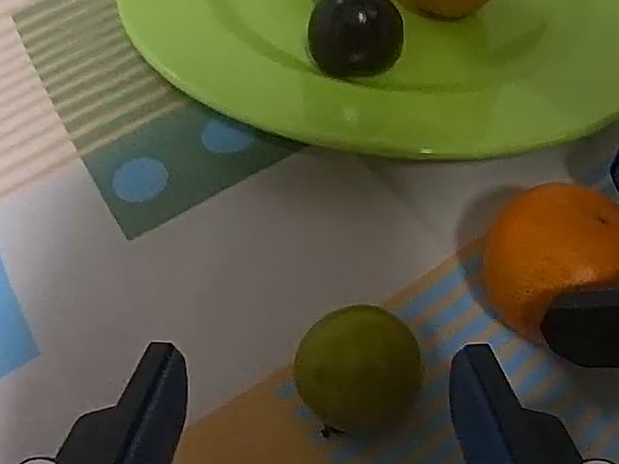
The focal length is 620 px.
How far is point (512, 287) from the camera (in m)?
0.133
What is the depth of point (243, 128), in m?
0.191
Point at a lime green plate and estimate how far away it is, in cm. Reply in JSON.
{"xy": [570, 44], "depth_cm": 20.4}
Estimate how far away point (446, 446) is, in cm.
13.1
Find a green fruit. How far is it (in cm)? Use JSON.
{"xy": [357, 363], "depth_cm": 12.0}
